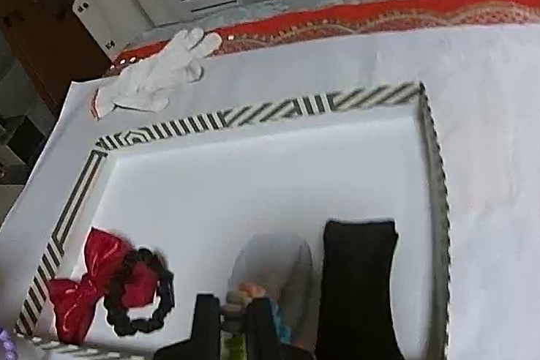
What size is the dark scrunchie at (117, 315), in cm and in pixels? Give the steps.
Real size: about 6.4 cm
Edge pixels: (135, 250), (141, 331)
Size in pixels = sqrt((141 - 135)^2 + (331 - 250)^2) = 81 px
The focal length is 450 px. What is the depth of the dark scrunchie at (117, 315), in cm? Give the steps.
Depth = focal length * real size / size in pixels = 450 * 6.4 / 81 = 35.6 cm
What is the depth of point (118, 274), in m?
0.342
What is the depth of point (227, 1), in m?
1.134
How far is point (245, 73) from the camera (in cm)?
49.4
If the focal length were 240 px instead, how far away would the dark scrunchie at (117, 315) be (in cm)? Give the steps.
Depth = focal length * real size / size in pixels = 240 * 6.4 / 81 = 19.0 cm
